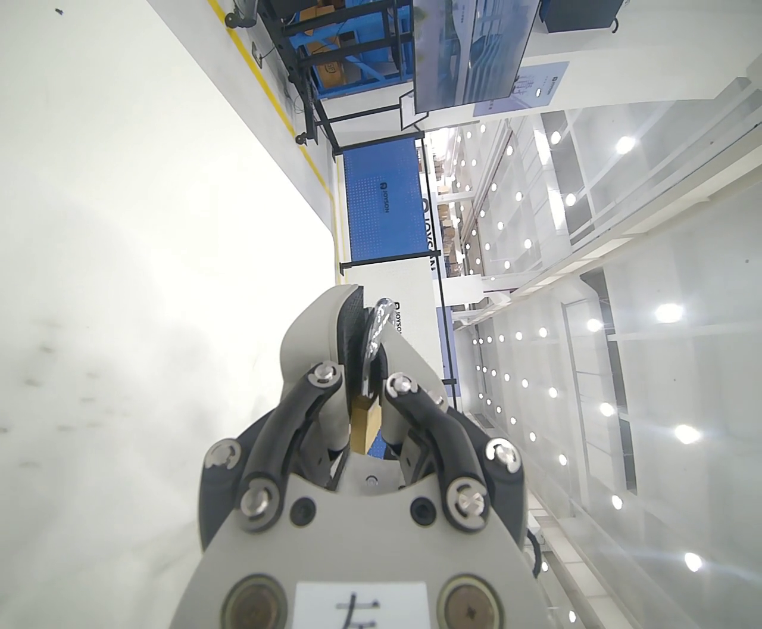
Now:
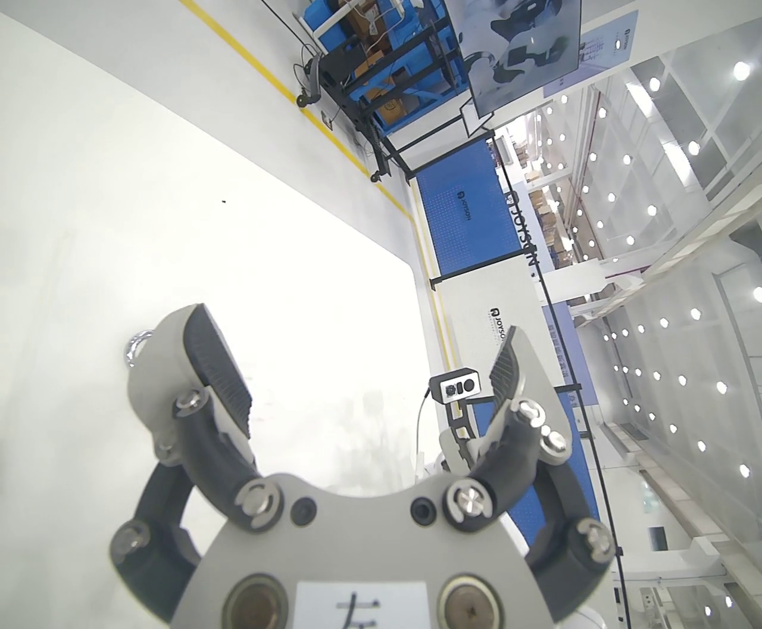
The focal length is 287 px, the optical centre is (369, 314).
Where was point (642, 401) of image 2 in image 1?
[493, 397]
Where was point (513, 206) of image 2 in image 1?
[426, 211]
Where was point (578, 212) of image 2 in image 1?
[473, 232]
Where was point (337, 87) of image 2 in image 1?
[276, 23]
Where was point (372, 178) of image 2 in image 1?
[298, 139]
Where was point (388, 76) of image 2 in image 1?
[335, 35]
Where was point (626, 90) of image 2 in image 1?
[533, 136]
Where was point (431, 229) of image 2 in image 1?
[347, 212]
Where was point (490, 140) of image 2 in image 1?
[419, 142]
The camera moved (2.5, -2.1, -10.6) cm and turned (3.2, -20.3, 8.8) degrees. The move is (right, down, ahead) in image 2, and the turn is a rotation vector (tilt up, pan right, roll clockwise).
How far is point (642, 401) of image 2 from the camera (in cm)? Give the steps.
Same point in image 1: (493, 397)
Lens distortion: too large to triangulate
Depth by eye ~ 503.4 cm
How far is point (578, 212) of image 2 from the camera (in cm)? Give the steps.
Same point in image 1: (473, 232)
Lens distortion: too large to triangulate
Depth by eye ~ 528.0 cm
